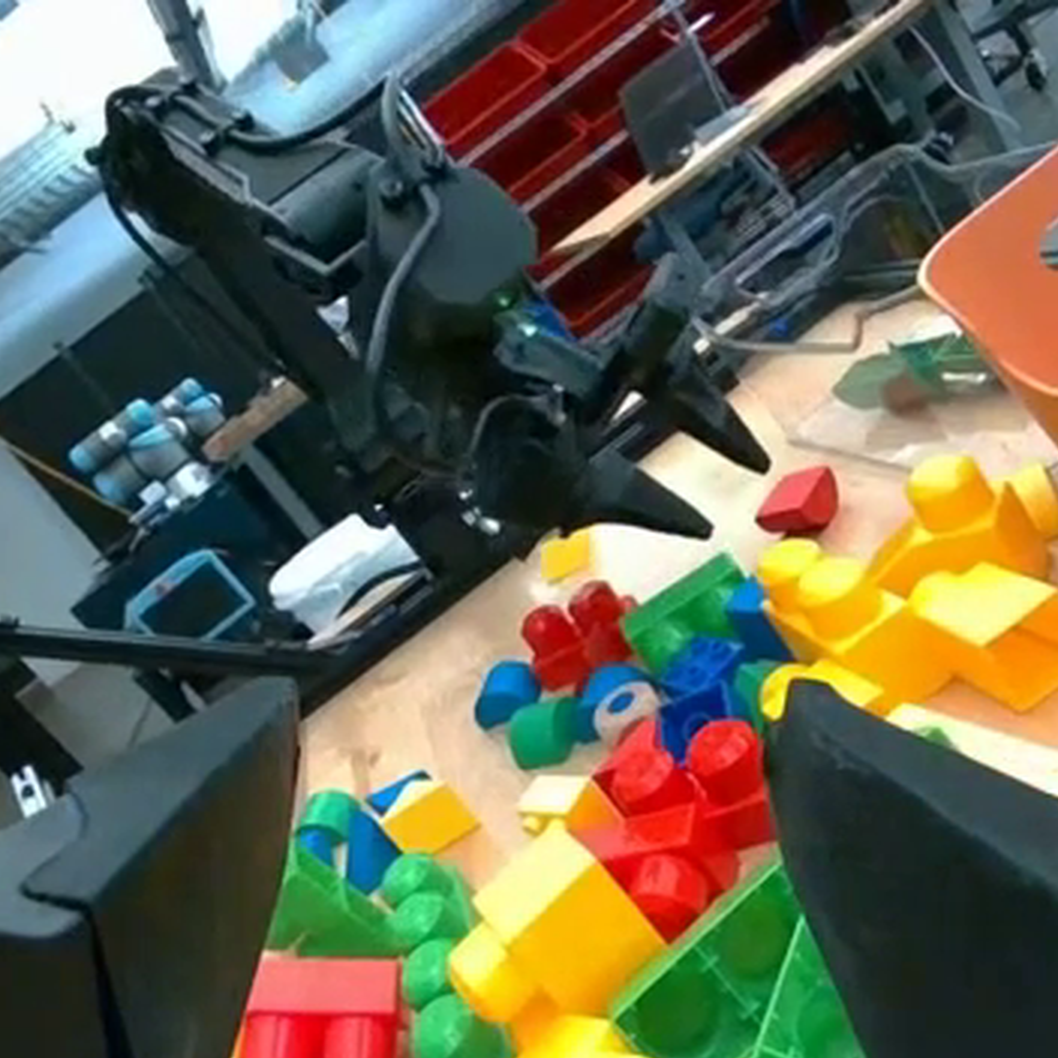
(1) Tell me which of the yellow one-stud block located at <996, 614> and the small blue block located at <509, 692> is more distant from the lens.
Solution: The small blue block
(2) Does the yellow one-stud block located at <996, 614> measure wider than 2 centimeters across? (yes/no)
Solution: Yes
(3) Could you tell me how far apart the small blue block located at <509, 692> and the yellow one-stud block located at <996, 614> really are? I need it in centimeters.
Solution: 27.6 centimeters
